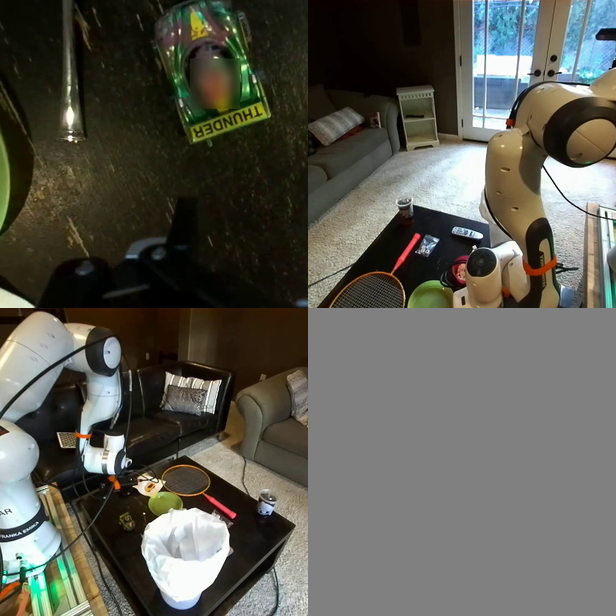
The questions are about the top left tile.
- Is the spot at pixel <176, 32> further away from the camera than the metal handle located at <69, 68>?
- No
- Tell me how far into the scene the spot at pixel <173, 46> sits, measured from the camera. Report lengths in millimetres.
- Close to 244 millimeters.
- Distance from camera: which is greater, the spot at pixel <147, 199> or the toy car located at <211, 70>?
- The more distant is the spot at pixel <147, 199>.
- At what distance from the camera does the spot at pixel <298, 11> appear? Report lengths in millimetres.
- Around 261 millimeters.
